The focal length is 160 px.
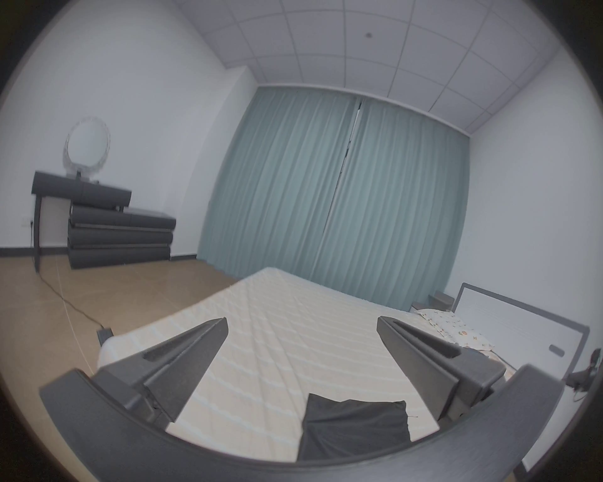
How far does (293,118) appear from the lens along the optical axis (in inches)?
74.45

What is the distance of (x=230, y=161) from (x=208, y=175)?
373mm

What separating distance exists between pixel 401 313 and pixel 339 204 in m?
1.301

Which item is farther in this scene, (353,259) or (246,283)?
(353,259)

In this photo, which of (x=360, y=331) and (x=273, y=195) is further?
(x=273, y=195)

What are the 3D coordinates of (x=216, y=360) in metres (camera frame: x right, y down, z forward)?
(-0.243, 0.345, 0.373)

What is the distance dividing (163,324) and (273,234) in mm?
1596

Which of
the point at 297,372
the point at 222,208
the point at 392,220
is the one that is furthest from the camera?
the point at 222,208

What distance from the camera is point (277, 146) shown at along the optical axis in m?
1.933

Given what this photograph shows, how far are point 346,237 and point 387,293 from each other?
0.818 m

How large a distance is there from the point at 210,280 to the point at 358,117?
2.737 meters

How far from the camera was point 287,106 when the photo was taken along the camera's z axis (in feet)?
6.258

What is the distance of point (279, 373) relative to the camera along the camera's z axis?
0.410 metres

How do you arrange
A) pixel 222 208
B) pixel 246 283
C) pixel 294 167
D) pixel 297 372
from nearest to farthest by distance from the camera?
pixel 297 372
pixel 246 283
pixel 294 167
pixel 222 208

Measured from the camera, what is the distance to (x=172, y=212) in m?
1.738

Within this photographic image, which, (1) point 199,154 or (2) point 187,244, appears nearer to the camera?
(1) point 199,154

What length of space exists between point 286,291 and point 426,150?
2286 millimetres

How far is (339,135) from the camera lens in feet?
5.819

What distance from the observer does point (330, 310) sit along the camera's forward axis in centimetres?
101.0

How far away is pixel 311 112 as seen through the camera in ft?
6.039

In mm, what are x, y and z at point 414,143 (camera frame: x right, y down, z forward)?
(1418, -1226, 1590)

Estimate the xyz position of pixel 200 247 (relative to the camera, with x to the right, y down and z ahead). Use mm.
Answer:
(-1494, 84, 2184)

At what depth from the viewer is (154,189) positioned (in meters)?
1.568
